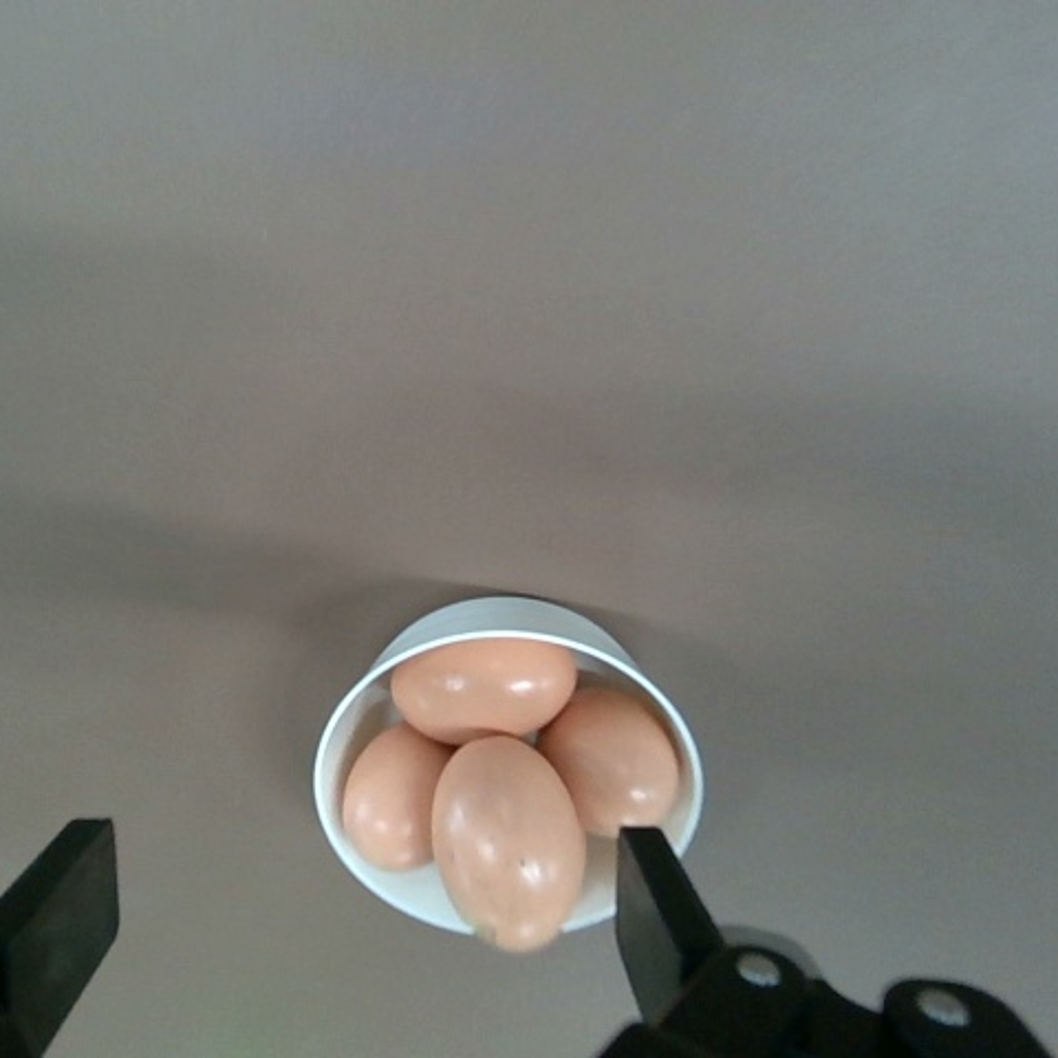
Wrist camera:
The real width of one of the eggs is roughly 42 mm.
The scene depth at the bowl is 259 mm.
